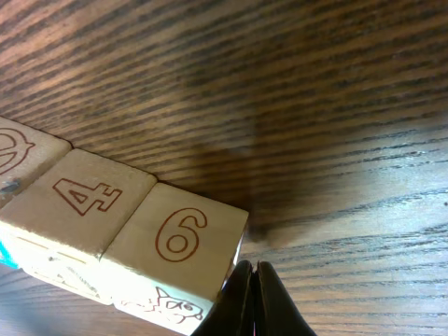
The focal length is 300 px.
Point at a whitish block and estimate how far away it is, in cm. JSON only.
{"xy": [60, 223], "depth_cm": 7.8}
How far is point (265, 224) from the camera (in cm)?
9.6
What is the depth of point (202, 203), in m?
0.090
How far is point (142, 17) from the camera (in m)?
0.064
